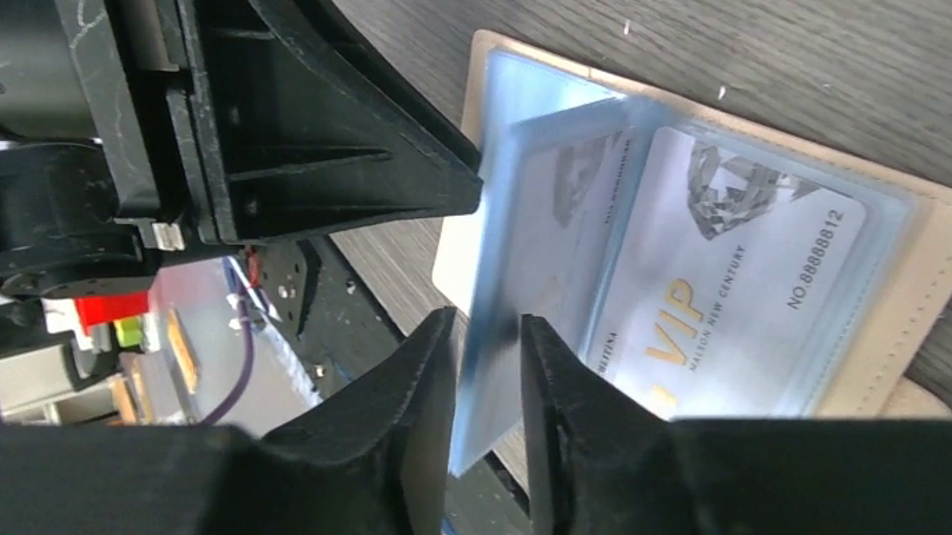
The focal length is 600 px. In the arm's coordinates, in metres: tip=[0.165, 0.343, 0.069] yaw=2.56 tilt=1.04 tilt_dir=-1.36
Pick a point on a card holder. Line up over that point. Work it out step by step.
Card holder: at (929, 223)
Where the gripper would land: (553, 304)
Error right in the image: about 0.076 m
Error up in the image: about 0.030 m
Image right, in the arm's axes = (cos(yaw), sin(yaw)) = (cos(2.56), sin(2.56)) = (-0.836, 0.549)
Image up, in the arm's axes = (-sin(yaw), cos(yaw)) = (-0.549, -0.836)
Move = error right * image right + error up * image up = 0.076 * (-0.836, 0.549) + 0.030 * (-0.549, -0.836) = (-0.080, 0.017) m
New position = tip + move = (0.165, 0.343) + (-0.080, 0.017) = (0.085, 0.360) m
Length of the move = sqrt((-0.080)^2 + 0.017^2) = 0.082 m
Lined up before the move (within 0.02 m)? 0.082 >= 0.02, so no
